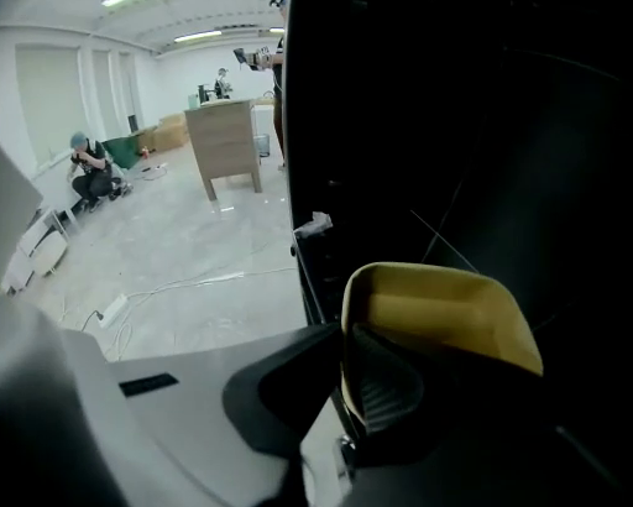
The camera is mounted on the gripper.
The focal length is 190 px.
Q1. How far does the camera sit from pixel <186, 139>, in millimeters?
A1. Approximately 3276 millimeters.

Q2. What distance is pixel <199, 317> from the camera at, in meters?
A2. Close to 0.827 meters.

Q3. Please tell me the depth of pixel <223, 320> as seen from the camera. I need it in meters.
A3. Around 0.819 meters.

